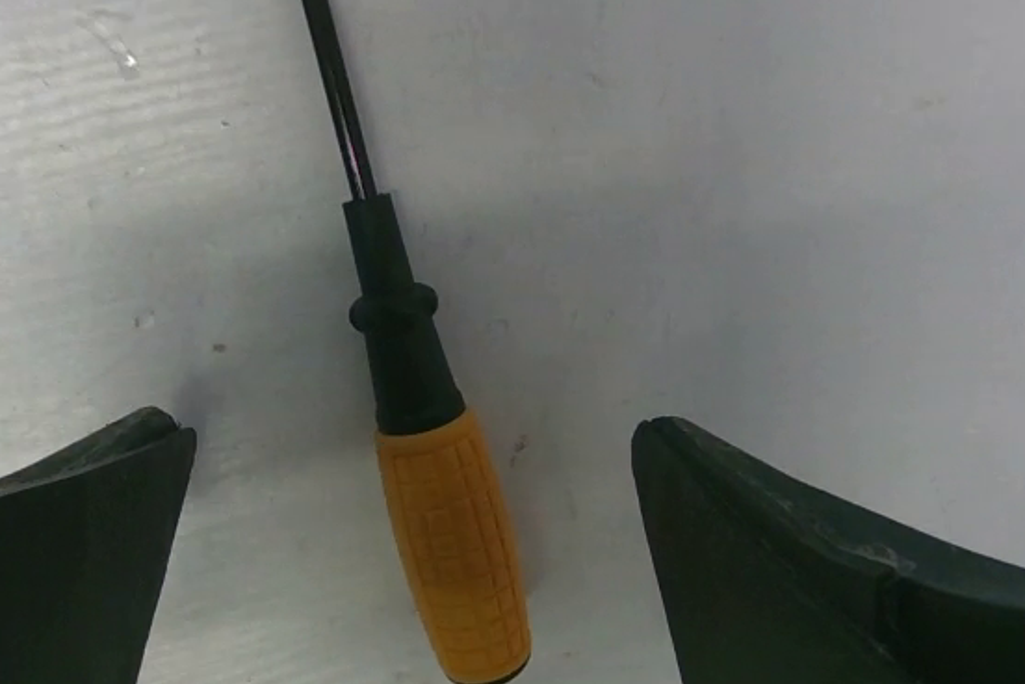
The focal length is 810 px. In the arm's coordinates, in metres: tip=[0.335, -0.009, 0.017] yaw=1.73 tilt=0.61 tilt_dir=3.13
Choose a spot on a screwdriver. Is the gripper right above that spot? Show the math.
Screwdriver: at (437, 471)
Going straight down, the gripper lands at: (406, 421)
Gap right in the image ≈ 0.005 m
Gap up in the image ≈ -0.007 m
Image right, in the arm's axes = (cos(yaw), sin(yaw)) = (cos(1.73), sin(1.73)) = (-0.159, 0.987)
Image up, in the arm's axes = (-sin(yaw), cos(yaw)) = (-0.987, -0.159)
Move = gap right × image right + gap up × image up = 0.005 × (-0.159, 0.987) + (-0.007) × (-0.987, -0.159) = (0.006, 0.006) m
Goal = tip + move = (0.335, -0.009) + (0.006, 0.006) = (0.341, -0.003) m
Length of the move = √(0.006² + 0.006²) = 0.008 m
Lined up (within 0.02 m)? 0.008 < 0.02, so yes
